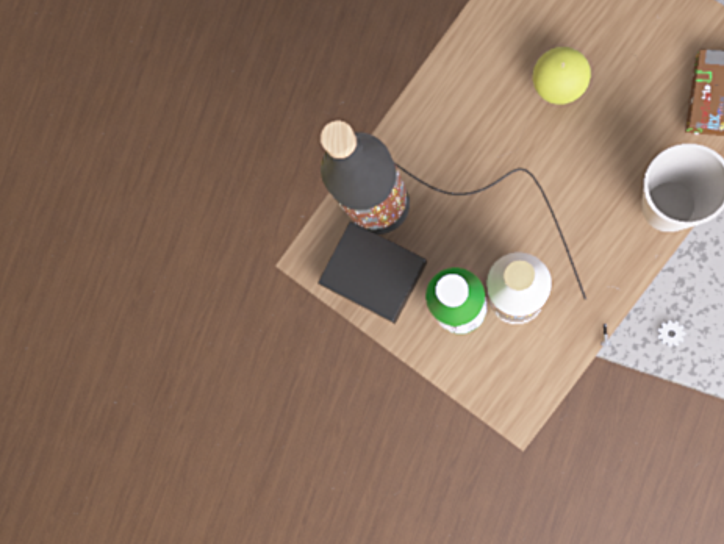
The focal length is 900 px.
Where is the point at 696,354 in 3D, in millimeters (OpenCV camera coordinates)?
(381, 94, 1052)

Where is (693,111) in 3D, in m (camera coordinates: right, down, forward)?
(0.376, -0.181, 1.061)

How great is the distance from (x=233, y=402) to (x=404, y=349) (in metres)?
1.07

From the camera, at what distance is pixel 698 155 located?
0.99 metres

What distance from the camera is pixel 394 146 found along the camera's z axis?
113.6cm

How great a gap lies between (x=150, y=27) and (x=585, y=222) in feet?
4.93

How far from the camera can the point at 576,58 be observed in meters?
1.06

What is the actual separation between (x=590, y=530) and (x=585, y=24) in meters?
1.20

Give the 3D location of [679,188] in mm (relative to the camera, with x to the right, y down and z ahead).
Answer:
(366, -96, 1074)

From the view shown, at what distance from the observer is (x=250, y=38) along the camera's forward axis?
2199mm

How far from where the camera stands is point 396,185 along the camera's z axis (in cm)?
98.4

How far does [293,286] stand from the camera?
2101 millimetres

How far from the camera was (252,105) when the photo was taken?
2175 mm

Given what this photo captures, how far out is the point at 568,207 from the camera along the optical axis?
1094mm

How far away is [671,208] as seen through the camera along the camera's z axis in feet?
3.52
